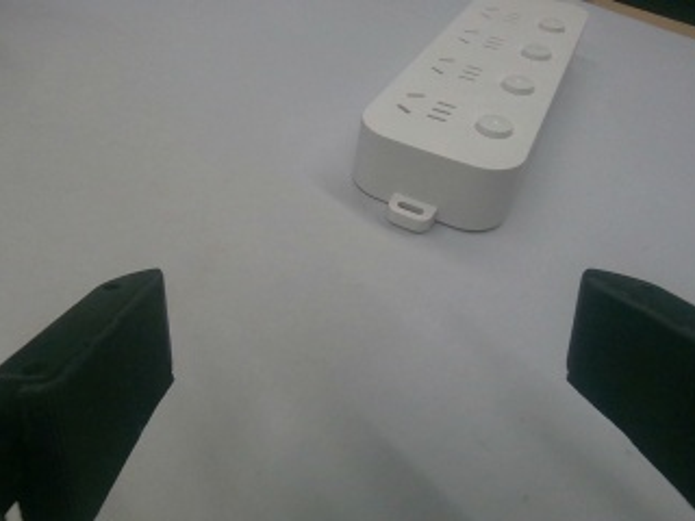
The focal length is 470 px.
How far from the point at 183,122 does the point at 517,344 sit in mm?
183

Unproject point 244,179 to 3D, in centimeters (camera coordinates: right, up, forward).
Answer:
(-4.6, 3.6, 20.5)

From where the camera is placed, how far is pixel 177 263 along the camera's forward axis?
0.554 ft

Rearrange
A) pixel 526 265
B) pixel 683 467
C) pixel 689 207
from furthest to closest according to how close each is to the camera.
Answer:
pixel 689 207, pixel 526 265, pixel 683 467

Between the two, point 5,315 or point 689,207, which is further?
point 689,207

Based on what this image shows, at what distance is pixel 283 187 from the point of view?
0.204 metres

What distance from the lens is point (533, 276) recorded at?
0.601 ft

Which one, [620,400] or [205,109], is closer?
[620,400]

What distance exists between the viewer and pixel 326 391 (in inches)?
5.59

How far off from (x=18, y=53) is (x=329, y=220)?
0.226m

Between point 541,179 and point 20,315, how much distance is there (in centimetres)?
22.1

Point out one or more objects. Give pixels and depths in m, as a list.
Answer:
- strip [470,107]: 0.202 m

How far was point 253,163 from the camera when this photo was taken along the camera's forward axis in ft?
0.701

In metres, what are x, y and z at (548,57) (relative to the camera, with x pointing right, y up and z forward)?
(0.101, 0.102, 0.244)

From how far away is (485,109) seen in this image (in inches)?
7.95

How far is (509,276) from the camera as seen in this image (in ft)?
0.597

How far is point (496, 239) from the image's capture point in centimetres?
19.5

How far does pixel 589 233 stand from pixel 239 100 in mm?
181
